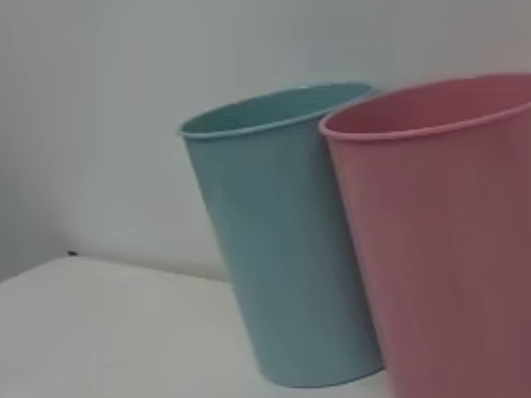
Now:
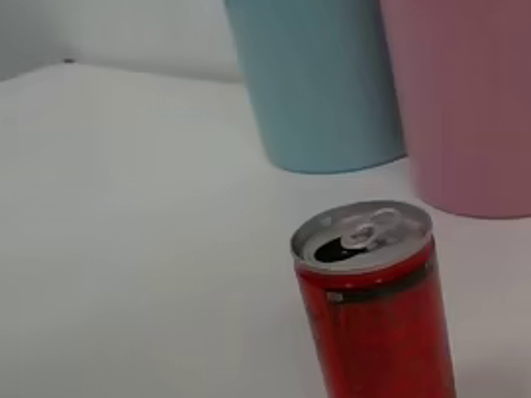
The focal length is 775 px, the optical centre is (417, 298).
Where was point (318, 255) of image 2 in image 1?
out of view
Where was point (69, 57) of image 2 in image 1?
[72, 249]
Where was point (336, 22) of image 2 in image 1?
[317, 260]
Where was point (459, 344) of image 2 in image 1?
out of view
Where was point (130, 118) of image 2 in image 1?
[130, 320]
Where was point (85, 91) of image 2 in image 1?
[87, 286]
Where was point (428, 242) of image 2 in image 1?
out of view
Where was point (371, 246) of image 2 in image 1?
out of view
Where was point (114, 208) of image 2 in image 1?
out of view
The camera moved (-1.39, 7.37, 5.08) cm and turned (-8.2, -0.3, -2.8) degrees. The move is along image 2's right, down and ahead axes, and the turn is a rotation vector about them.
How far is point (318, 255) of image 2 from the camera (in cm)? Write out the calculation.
Match in image 1: out of view, so can't triangulate
Depth ≈ 27.7 cm
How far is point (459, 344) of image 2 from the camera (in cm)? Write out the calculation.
Match in image 1: out of view, so can't triangulate
Depth ≈ 39.0 cm
